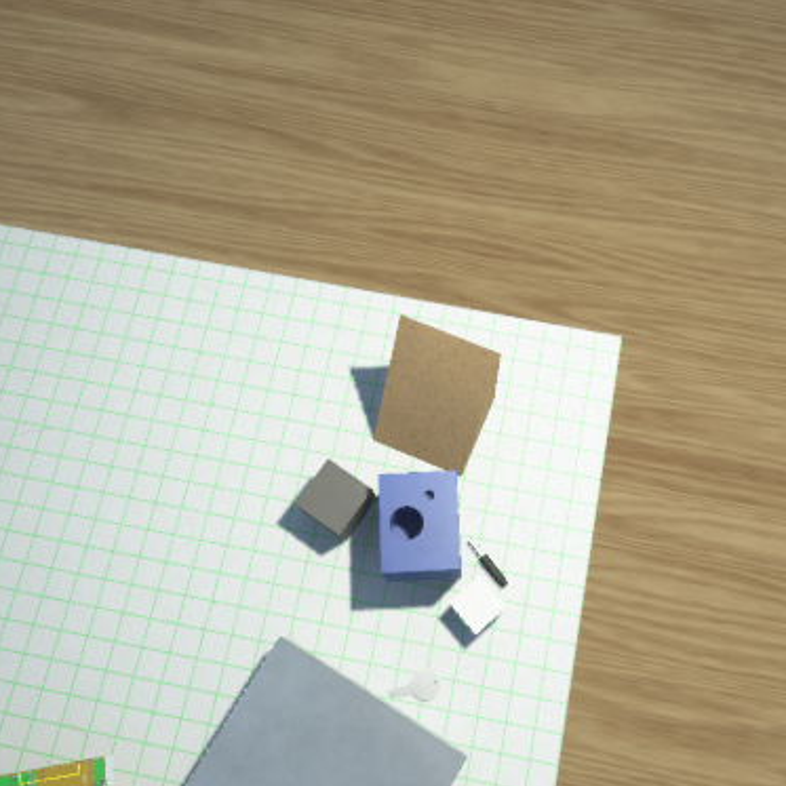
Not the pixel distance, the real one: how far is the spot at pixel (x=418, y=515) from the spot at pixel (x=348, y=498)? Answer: 57mm.
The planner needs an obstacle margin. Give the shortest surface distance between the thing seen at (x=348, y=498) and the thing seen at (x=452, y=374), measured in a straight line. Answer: 39mm.
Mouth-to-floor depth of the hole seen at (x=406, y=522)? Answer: 38mm.
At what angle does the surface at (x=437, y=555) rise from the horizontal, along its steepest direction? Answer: 0 degrees.
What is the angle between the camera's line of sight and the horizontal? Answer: 73 degrees.
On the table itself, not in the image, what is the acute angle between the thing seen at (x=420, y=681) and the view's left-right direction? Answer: 30 degrees.
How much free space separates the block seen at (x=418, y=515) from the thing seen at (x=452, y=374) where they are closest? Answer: 10mm.
